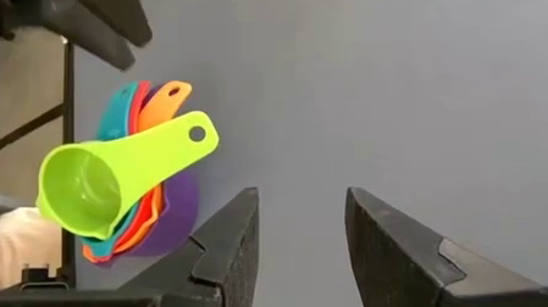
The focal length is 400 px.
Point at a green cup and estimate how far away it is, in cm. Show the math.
Location: (98, 174)
Edges: (36, 204), (189, 165)
Apparent span = √((189 − 36)² + (204 − 165)²) = 158 px
Real span ≈ 10.6 cm
Distance = focal length × real span / apparent span = 400 × 10.6 / 158 = 26.8 cm
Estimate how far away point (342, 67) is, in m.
0.305
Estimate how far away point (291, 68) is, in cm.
32.6
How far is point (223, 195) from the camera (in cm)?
31.7
